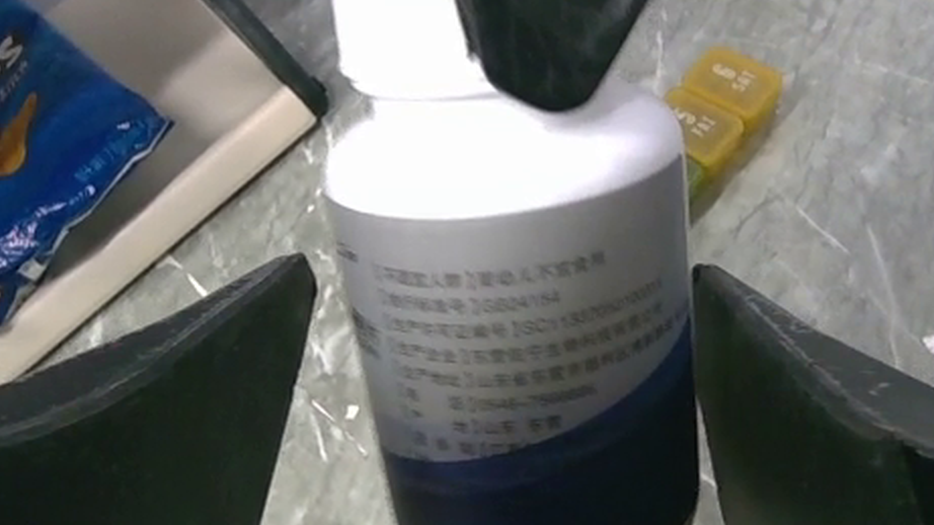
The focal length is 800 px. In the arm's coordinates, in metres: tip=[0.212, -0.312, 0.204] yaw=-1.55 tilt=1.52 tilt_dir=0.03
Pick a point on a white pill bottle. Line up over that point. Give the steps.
White pill bottle: at (515, 236)
Spot straight below the gripper: (496, 279)
Offset right in the picture ≈ 0.018 m
Offset up in the picture ≈ -0.024 m, ignoring height (the point only appears above the landing spot because of the viewpoint)
Picture right, in the arm's axes = (cos(yaw), sin(yaw)) = (cos(-1.55), sin(-1.55)) = (0.021, -1.000)
Picture up, in the arm's axes = (-sin(yaw), cos(yaw)) = (1.000, 0.021)
Move = offset right · picture right + offset up · picture up = 0.018 · (0.021, -1.000) + (-0.024) · (1.000, 0.021) = (-0.024, -0.019) m
Target = tip + move = (0.212, -0.312) + (-0.024, -0.019) = (0.188, -0.331) m
Distance to move = √((-0.024)² + (-0.019)²) = 0.031 m
Lined up to begin with (within 0.02 m)? 0.031 ≥ 0.02, so no
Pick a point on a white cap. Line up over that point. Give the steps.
White cap: at (402, 43)
Spot straight below the gripper: (496, 279)
Offset right in the picture ≈ 0.009 m, ignoring height (the point only appears left of the landing spot because of the viewpoint)
Offset up in the picture ≈ -0.006 m, ignoring height (the point only appears above the landing spot because of the viewpoint)
Picture right, in the arm's axes = (cos(yaw), sin(yaw)) = (cos(-1.55), sin(-1.55)) = (0.021, -1.000)
Picture up, in the arm's axes = (-sin(yaw), cos(yaw)) = (1.000, 0.021)
Move = offset right · picture right + offset up · picture up = 0.009 · (0.021, -1.000) + (-0.006) · (1.000, 0.021) = (-0.006, -0.009) m
Target = tip + move = (0.212, -0.312) + (-0.006, -0.009) = (0.206, -0.321) m
Distance to move = √((-0.006)² + (-0.009)²) = 0.011 m
Lined up to begin with (within 0.02 m)? 0.011 < 0.02, so yes
